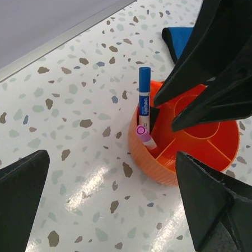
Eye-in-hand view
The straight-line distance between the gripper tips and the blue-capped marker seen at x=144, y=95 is 6 in.
